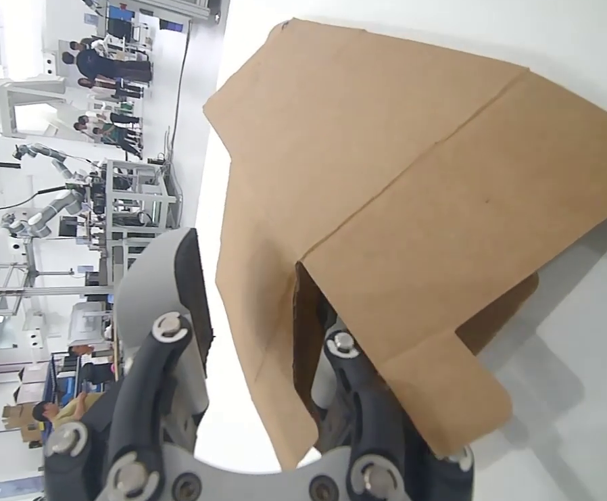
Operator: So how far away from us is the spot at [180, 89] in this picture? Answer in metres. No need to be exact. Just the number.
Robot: 3.6
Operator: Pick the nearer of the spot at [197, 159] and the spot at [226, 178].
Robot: spot at [226, 178]
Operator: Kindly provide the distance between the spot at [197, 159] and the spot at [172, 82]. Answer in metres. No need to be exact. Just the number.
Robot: 1.8
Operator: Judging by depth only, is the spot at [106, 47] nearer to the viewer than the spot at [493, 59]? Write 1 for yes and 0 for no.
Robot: 0
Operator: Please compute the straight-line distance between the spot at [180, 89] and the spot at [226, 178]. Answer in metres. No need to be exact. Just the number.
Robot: 4.0
